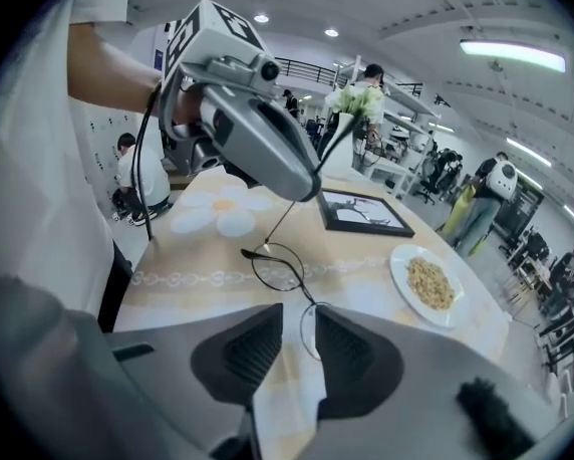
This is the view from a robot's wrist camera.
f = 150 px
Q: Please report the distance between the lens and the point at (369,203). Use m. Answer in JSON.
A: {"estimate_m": 0.340}
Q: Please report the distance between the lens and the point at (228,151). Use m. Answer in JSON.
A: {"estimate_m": 0.094}
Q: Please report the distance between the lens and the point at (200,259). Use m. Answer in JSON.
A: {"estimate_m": 0.177}
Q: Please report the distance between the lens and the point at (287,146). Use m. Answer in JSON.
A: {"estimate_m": 0.094}
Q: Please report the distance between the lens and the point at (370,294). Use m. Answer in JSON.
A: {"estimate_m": 0.160}
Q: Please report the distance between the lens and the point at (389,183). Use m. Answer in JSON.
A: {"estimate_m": 2.647}
